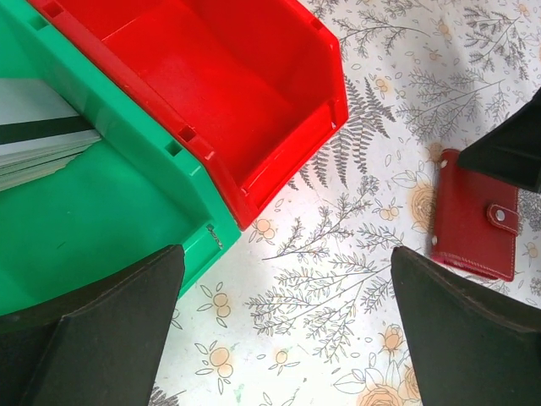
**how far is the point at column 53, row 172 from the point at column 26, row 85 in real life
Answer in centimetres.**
5.4 cm.

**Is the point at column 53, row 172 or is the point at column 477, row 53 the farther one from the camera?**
The point at column 477, row 53.

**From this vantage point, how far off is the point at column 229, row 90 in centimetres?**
28.6 cm.

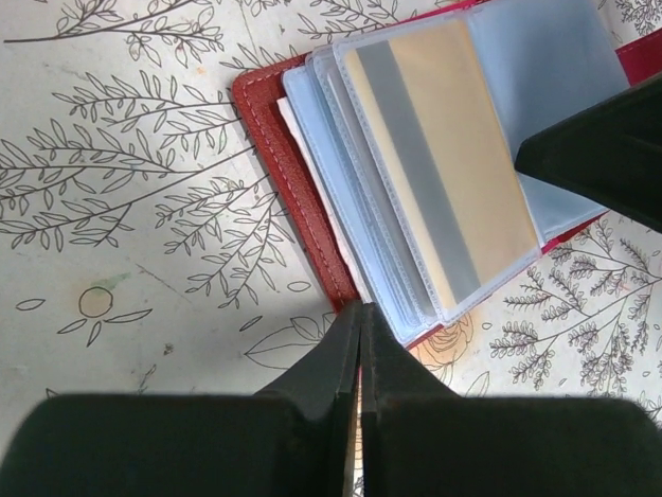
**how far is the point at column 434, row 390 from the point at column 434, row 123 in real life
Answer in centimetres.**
9.6 cm.

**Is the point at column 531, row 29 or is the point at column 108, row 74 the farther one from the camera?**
The point at column 531, row 29.

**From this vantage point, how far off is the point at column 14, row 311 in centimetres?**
12.2 cm.

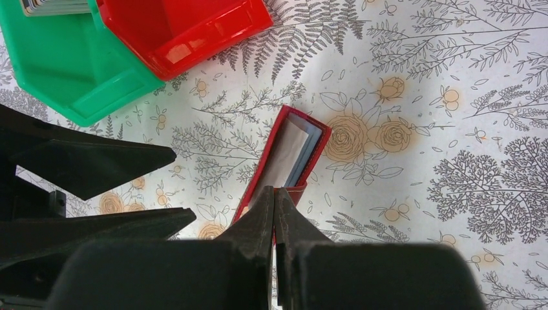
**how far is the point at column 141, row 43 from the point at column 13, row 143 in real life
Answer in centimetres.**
12.6 cm.

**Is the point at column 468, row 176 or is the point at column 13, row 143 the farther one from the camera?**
The point at column 468, row 176.

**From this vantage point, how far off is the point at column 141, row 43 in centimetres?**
23.8 cm.

